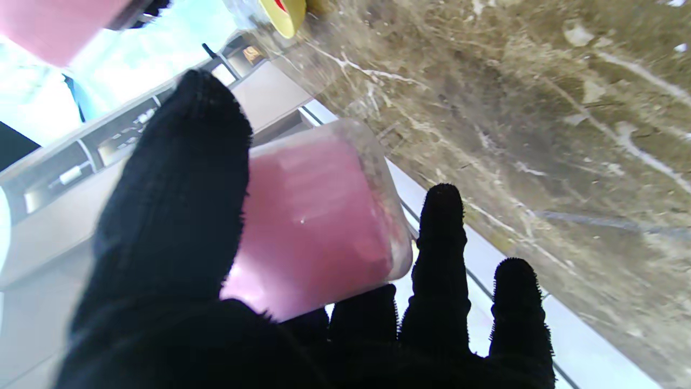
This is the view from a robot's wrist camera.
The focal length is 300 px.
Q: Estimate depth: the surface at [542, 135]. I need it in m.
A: 0.232 m or so.
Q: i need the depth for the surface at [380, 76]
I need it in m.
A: 0.372 m from the camera.
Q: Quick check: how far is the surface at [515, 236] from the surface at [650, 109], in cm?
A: Straight line: 22.3 cm.
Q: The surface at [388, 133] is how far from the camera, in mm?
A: About 464 mm.
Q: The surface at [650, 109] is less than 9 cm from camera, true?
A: no
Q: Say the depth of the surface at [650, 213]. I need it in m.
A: Approximately 0.199 m.
